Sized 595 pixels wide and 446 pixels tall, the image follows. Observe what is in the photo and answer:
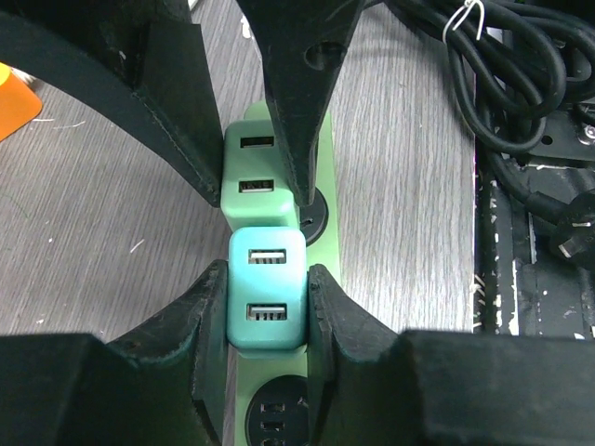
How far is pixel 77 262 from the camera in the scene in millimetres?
209

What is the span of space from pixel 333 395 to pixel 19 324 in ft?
0.62

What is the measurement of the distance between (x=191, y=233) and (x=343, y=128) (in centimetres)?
10.7

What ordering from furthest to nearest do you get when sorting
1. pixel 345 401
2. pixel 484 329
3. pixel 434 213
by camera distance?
1. pixel 434 213
2. pixel 484 329
3. pixel 345 401

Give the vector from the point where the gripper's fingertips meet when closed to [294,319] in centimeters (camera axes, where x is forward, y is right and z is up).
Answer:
(-2.7, 1.1, -1.0)

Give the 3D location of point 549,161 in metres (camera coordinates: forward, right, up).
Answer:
(0.224, 0.136, 0.033)

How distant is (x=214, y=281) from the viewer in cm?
12.2

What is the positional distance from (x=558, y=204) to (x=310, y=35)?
17.8cm

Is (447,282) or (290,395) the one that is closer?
(290,395)

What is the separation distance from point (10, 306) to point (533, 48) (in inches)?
12.71

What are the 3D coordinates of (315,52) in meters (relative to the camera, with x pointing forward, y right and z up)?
(0.080, 0.004, 0.034)

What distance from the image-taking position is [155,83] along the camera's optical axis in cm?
9.5

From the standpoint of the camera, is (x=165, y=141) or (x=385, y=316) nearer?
(x=165, y=141)

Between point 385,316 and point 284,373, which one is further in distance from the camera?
point 385,316

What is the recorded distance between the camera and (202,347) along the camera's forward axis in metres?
0.09

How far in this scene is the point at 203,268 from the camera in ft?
0.68

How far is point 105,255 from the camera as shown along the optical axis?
0.21m

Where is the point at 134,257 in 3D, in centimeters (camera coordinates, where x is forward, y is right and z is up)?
(21.0, -8.8, -1.9)

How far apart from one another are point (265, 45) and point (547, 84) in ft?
0.67

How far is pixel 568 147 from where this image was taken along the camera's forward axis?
0.22m

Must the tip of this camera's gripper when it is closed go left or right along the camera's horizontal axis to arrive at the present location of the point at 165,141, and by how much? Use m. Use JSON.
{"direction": "left", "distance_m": 0.024}

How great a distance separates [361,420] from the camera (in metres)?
0.06

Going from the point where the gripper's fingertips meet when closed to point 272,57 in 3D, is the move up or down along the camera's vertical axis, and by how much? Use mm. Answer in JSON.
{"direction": "up", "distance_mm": 52}

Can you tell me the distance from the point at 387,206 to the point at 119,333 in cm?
15.4

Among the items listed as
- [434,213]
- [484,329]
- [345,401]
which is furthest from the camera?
[434,213]

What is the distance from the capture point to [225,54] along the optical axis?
26.2 centimetres

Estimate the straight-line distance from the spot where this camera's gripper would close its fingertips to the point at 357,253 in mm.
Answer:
75
